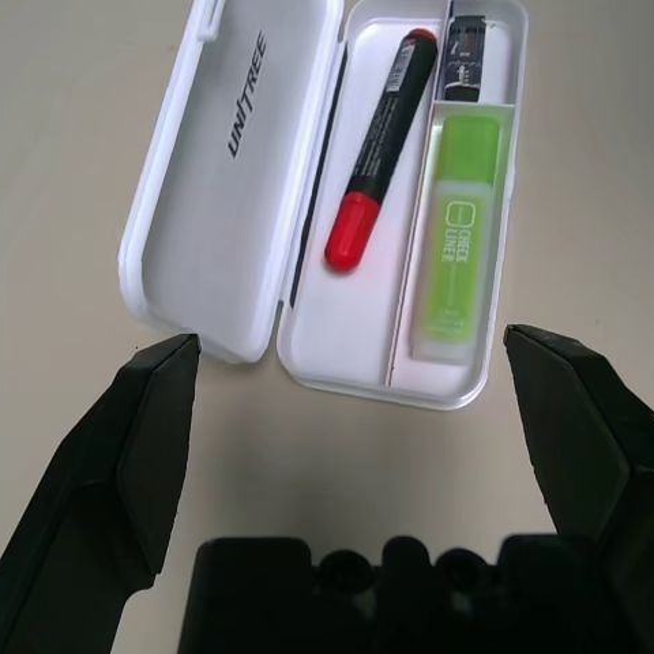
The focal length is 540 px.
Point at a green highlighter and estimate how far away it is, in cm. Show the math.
Position in the image: (458, 228)
Endpoints: (427, 234), (489, 243)
Apparent span = √((489 − 427)² + (243 − 234)²) = 63 px
True span ≈ 2.6 cm
Distance from the camera = focal length × true span ÷ apparent span = 540 × 2.6 ÷ 63 = 22.3 cm
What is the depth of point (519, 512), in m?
0.200
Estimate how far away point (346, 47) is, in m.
0.265
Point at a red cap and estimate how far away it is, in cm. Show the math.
Position in the image: (359, 211)
Endpoints: (338, 272), (365, 194)
Apparent span = √((365 − 338)² + (272 − 194)²) = 83 px
True span ≈ 3.6 cm
Distance from the camera = focal length × true span ÷ apparent span = 540 × 3.6 ÷ 83 = 23.4 cm
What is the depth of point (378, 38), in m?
0.270
